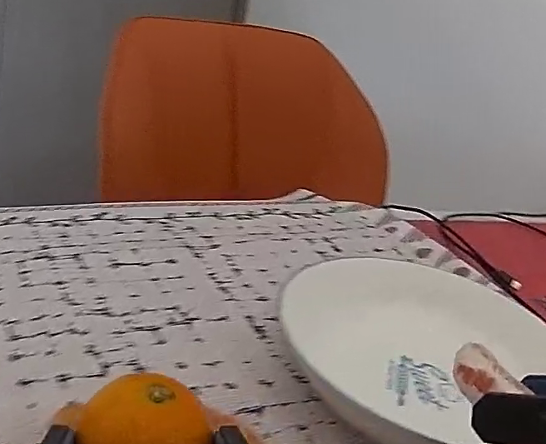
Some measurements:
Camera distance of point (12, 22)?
approximately 148.5 centimetres
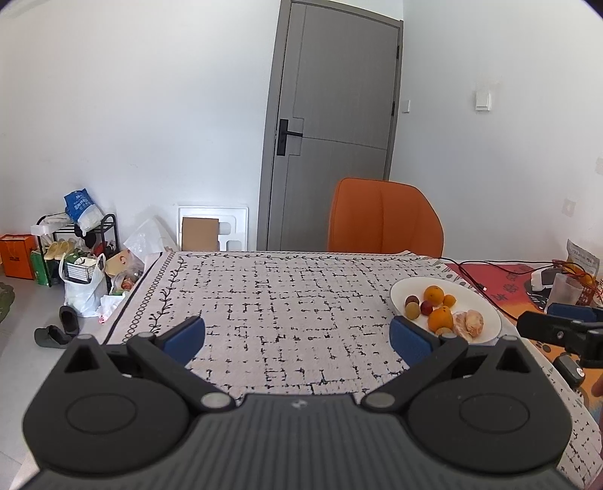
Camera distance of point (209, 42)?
approximately 132.7 centimetres
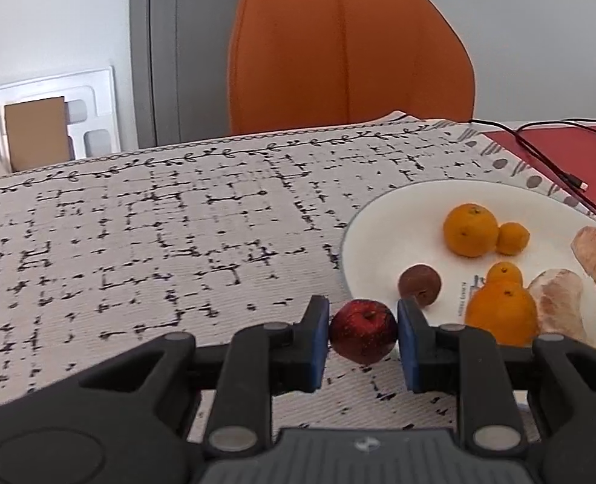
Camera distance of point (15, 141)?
approximately 135.2 centimetres
